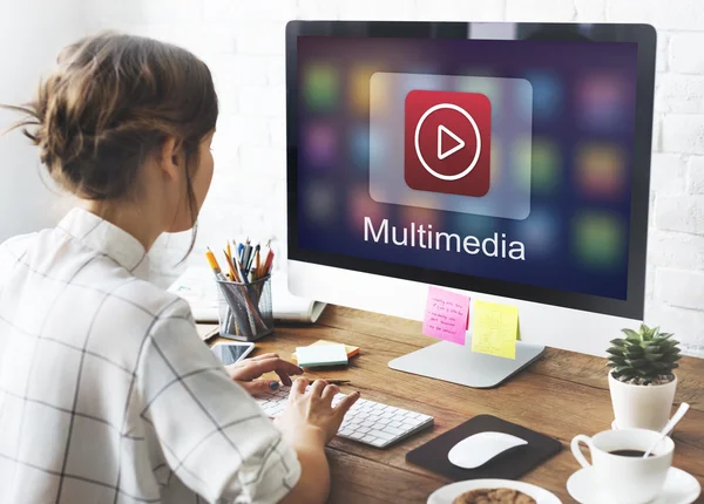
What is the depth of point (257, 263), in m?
1.63
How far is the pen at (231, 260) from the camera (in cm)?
162.8
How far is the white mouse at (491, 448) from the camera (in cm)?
118.6
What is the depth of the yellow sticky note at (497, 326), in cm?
141.2
